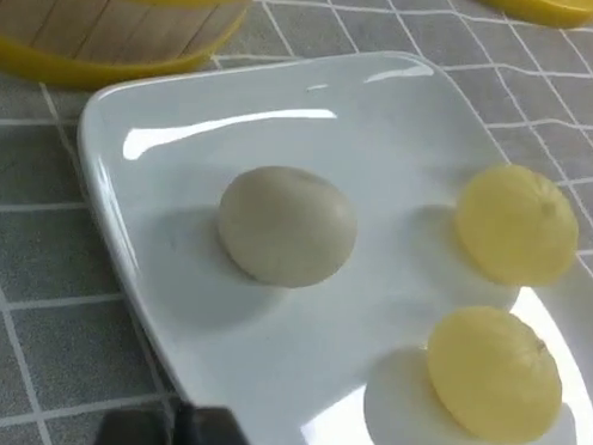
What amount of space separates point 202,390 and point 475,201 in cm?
16.7

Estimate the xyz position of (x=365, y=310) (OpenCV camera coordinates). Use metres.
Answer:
(0.028, 0.036, 0.454)

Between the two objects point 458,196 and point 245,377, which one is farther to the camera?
point 458,196

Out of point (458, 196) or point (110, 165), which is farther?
point (458, 196)

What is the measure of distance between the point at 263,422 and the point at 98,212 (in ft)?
0.309

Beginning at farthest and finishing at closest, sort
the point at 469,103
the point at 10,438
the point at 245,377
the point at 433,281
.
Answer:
1. the point at 469,103
2. the point at 433,281
3. the point at 245,377
4. the point at 10,438

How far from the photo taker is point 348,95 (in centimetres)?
52.9

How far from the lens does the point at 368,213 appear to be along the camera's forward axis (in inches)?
19.45

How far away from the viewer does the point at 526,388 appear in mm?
408

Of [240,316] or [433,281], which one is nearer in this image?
[240,316]

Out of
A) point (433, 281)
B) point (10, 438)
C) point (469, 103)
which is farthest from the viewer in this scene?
point (469, 103)

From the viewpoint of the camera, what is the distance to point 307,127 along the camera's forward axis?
0.503 m

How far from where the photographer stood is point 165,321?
1.247 ft

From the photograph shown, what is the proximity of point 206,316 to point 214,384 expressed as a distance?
2.8 cm

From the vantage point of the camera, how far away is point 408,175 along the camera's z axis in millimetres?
522

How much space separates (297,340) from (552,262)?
12.3 centimetres

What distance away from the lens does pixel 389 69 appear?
21.62 inches

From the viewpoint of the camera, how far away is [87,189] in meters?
0.384

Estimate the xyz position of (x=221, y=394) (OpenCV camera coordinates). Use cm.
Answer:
(-2.6, 6.0, 37.7)

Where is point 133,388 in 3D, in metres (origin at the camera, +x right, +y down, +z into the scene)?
(-0.054, 0.055, 0.356)

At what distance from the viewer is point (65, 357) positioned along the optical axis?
13.70 inches

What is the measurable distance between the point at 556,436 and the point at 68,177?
0.750 feet

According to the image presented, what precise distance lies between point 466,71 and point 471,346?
0.726ft
